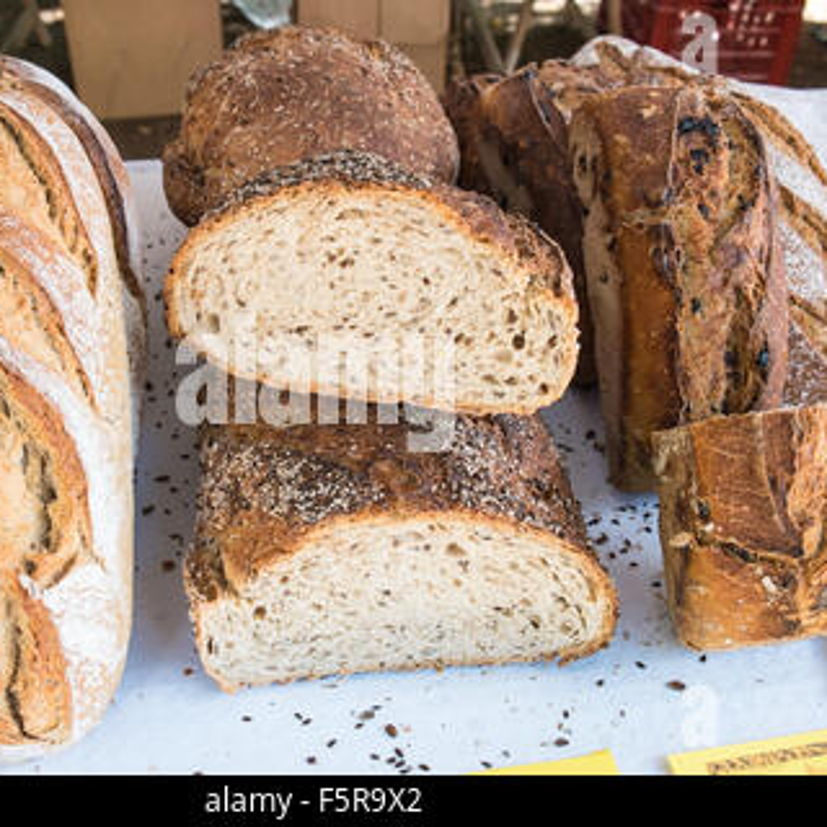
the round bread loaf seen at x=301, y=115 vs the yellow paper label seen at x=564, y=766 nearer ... the yellow paper label
